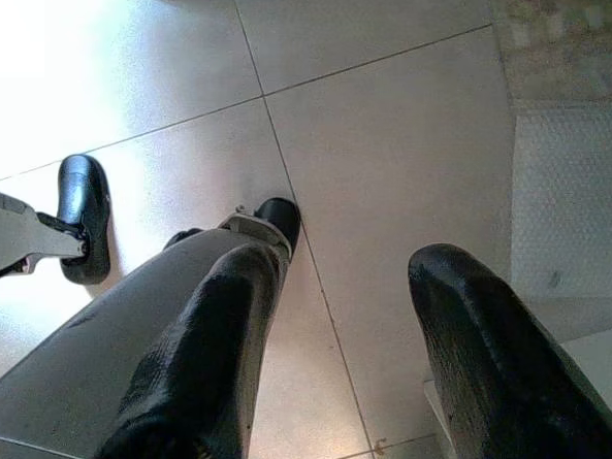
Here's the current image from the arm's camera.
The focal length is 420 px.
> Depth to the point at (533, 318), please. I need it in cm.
6.9 cm
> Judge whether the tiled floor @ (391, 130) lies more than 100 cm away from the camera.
No
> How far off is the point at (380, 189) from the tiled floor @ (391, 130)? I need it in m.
0.089 m
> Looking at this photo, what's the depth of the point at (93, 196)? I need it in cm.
61.9 cm
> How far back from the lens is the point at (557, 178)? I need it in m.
0.612 m
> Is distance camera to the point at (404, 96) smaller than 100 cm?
Yes
